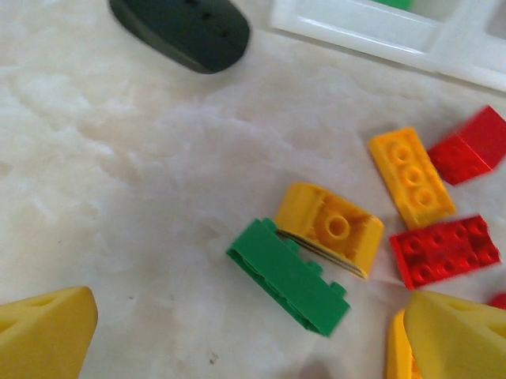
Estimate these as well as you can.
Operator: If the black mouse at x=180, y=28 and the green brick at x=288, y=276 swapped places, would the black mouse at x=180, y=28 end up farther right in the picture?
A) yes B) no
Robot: A
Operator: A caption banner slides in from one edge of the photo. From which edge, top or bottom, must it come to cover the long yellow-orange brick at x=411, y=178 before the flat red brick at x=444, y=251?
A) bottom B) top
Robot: B
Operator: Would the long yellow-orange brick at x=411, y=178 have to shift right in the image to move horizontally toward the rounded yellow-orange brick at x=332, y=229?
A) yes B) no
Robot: B
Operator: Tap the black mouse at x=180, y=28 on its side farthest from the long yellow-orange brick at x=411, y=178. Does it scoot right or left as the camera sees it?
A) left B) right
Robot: B
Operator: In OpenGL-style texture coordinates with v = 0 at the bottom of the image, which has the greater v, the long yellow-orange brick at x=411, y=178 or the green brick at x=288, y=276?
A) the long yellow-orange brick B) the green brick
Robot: A
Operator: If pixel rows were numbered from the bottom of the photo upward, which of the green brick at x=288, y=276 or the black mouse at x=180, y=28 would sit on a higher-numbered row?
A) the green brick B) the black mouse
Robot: B
